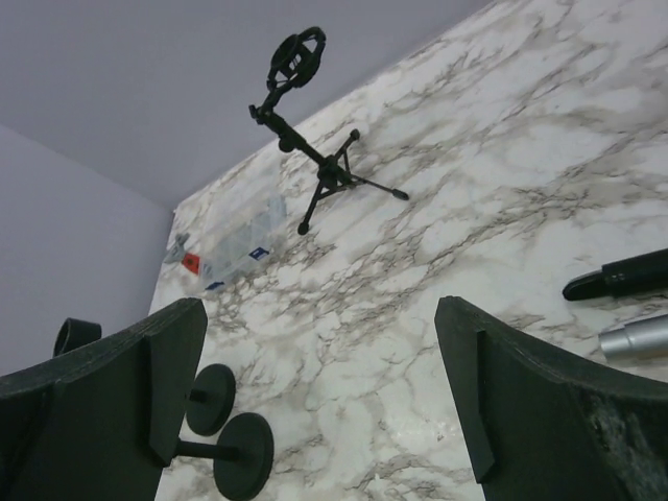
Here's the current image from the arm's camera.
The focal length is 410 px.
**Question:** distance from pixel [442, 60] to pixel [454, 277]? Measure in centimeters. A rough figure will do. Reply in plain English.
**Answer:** The actual distance between pixel [442, 60] and pixel [454, 277] is close to 37 centimeters.

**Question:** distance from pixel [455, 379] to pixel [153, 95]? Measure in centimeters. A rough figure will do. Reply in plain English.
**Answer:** The actual distance between pixel [455, 379] and pixel [153, 95] is close to 85 centimeters.

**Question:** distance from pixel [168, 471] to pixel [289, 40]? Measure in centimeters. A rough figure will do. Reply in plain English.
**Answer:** The actual distance between pixel [168, 471] and pixel [289, 40] is close to 67 centimeters.

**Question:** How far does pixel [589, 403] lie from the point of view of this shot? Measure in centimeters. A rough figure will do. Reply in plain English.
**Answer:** The depth of pixel [589, 403] is 6 centimeters.

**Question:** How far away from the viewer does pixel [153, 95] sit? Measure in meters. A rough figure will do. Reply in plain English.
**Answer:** Along the camera's viewing axis, pixel [153, 95] is 0.80 meters out.

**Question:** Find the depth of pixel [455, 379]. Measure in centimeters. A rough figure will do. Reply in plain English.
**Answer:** Pixel [455, 379] lies at roughly 13 centimeters from the camera.

